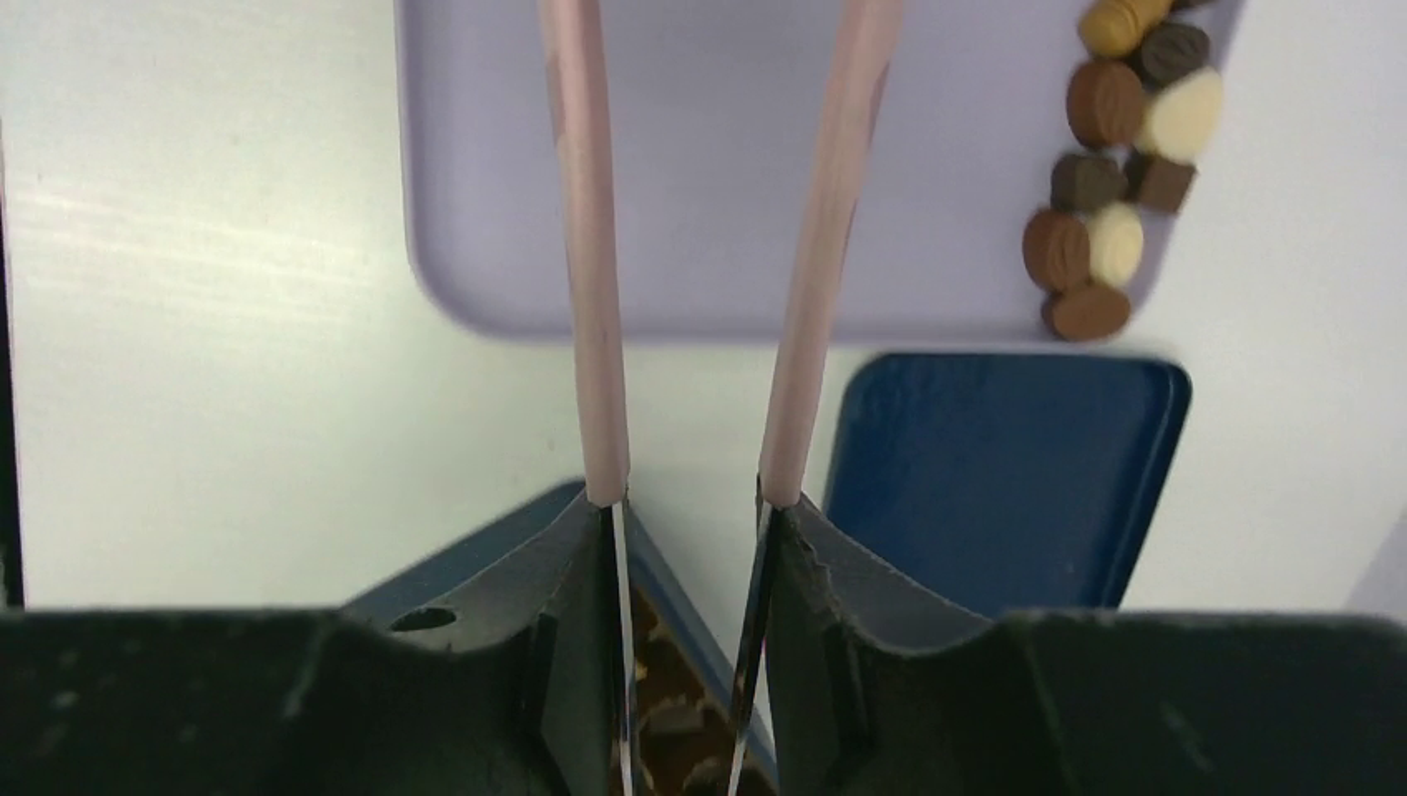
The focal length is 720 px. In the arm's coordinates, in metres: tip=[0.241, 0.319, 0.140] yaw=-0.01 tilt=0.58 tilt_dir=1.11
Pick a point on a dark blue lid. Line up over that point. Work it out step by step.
Dark blue lid: pixel (1004, 448)
Going straight down, the gripper lands at: (598, 322)
Error right in the image ≈ 0.189 m
Error up in the image ≈ -0.075 m
Image right, in the arm's axes = (cos(yaw), sin(yaw)) = (cos(-0.01), sin(-0.01)) = (1.000, -0.010)
Image up, in the arm's axes = (-sin(yaw), cos(yaw)) = (0.010, 1.000)
Move = error right × image right + error up × image up = 0.189 × (1.000, -0.010) + (-0.075) × (0.010, 1.000) = (0.188, -0.077) m
New position = tip + move = (0.241, 0.319) + (0.188, -0.077) = (0.429, 0.242) m
Distance to move = √(0.188² + (-0.077)²) = 0.203 m
Lined up before the move (within 0.02 m)? 0.203 ≥ 0.02, so no
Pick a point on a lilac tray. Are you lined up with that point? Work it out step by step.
Lilac tray: pixel (720, 62)
Going straight down, the gripper lands at: (598, 322)
Error right in the image ≈ 0.046 m
Error up in the image ≈ 0.089 m
Image right, in the arm's axes = (cos(yaw), sin(yaw)) = (cos(-0.01), sin(-0.01)) = (1.000, -0.010)
Image up, in the arm's axes = (-sin(yaw), cos(yaw)) = (0.010, 1.000)
Move = error right × image right + error up × image up = 0.046 × (1.000, -0.010) + 0.089 × (0.010, 1.000) = (0.047, 0.089) m
New position = tip + move = (0.241, 0.319) + (0.047, 0.089) = (0.288, 0.408) m
Distance to move = √(0.047² + 0.089²) = 0.101 m
Lined up (within 0.02 m)? 0.101 ≥ 0.02, so no
